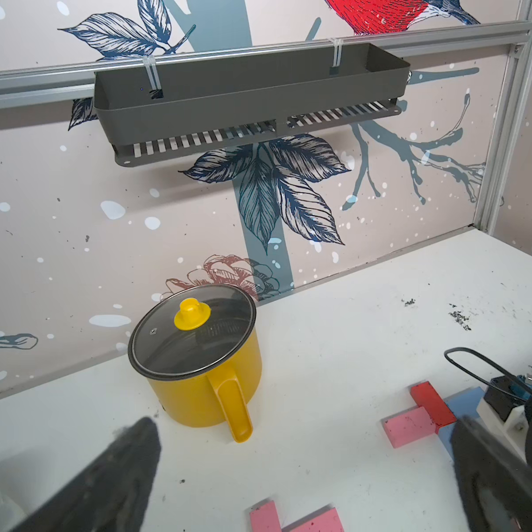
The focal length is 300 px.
closer to TCP (the red block at (424, 394)/the yellow pot at (193, 350)) - The yellow pot.
Euclidean distance to the pink block at (412, 425) from fingertips - 35.9cm.
the blue block at (462, 403) camera depth - 40.7cm.
